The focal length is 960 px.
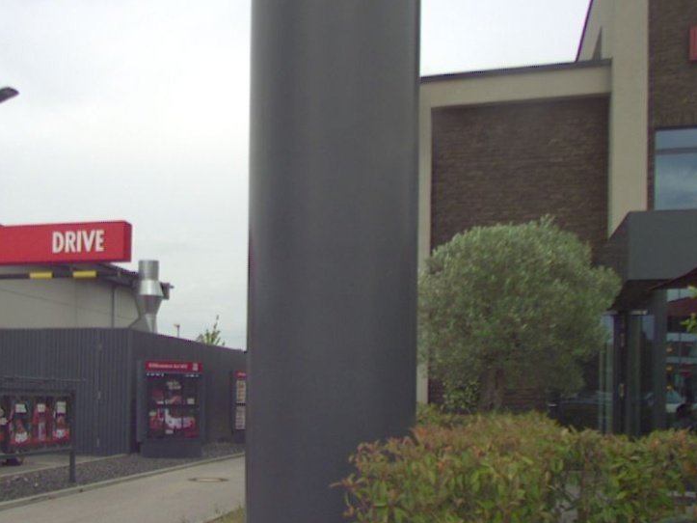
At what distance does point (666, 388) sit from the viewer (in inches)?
535

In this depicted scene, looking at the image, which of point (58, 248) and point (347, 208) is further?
point (58, 248)

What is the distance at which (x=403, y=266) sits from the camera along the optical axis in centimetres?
671

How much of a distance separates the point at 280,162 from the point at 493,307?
4502 mm

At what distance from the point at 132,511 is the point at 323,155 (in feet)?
22.0

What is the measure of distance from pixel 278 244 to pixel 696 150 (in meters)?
13.4

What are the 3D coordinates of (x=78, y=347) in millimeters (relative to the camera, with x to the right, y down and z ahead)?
(-6374, 1941, 22220)

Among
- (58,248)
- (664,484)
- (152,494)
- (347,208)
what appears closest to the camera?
(664,484)

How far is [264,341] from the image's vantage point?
664cm

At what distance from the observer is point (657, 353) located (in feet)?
44.8

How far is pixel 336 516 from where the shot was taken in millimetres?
6294

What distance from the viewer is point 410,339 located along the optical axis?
21.9ft

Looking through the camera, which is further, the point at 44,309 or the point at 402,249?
the point at 44,309

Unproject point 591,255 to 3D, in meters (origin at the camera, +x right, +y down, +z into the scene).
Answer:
(2.44, -0.02, 10.82)

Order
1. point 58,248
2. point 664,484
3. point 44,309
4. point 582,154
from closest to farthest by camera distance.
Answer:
point 664,484
point 58,248
point 582,154
point 44,309

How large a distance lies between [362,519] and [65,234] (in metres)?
5.11

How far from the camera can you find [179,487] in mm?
15305

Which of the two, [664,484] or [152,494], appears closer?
[664,484]

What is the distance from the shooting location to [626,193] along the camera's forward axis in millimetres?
17732

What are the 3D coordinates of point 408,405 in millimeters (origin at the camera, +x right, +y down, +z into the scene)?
(384, 931, 6562)

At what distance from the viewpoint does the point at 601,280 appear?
10338 millimetres

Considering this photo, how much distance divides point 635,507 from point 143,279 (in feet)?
91.1

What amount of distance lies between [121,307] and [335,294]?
28.6 meters
